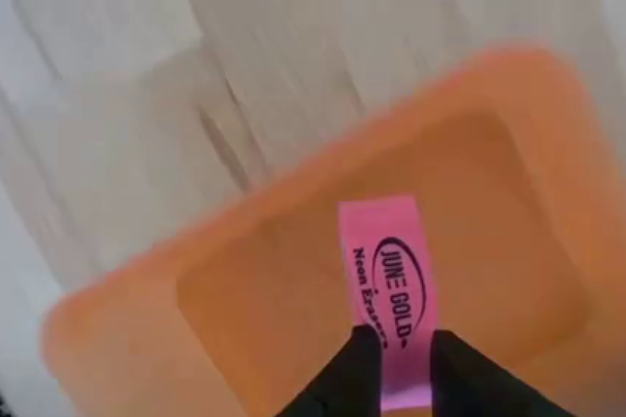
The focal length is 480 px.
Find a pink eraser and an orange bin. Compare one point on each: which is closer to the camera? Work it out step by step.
Pink eraser: at (386, 258), depth ≈ 10.7 cm
Orange bin: at (190, 345), depth ≈ 22.9 cm
Compare the depths: 10.7 < 22.9
Answer: pink eraser
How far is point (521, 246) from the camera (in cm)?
19.3
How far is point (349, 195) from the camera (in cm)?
19.7
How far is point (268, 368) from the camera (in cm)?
22.6
